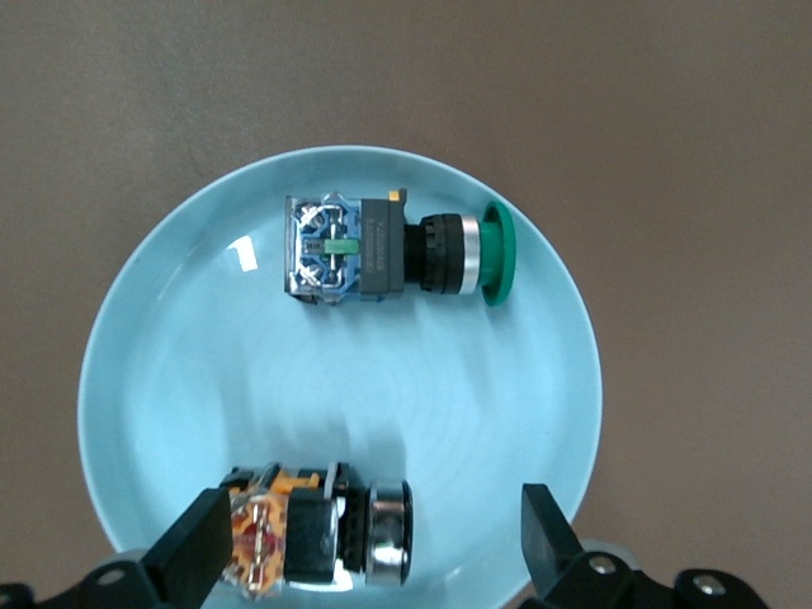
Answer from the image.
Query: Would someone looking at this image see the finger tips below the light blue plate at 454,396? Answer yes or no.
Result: Yes.
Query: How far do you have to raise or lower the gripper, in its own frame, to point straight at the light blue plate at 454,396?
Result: It's 2.4 cm up.
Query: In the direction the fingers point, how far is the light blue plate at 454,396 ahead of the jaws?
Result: Around 3.7 cm forward.
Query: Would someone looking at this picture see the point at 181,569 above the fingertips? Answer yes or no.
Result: No.
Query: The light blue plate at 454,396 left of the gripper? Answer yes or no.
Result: No
